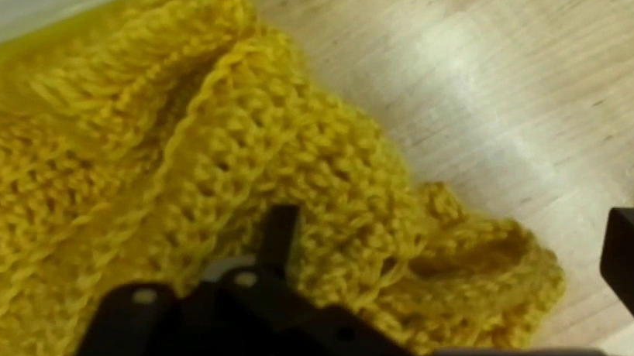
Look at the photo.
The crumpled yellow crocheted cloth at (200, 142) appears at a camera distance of 5.9 inches.
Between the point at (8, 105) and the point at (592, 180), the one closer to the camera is the point at (8, 105).
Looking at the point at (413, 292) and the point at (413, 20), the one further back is the point at (413, 20).
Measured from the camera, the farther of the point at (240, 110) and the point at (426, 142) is the point at (426, 142).
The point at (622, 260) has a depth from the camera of 5.8 inches.
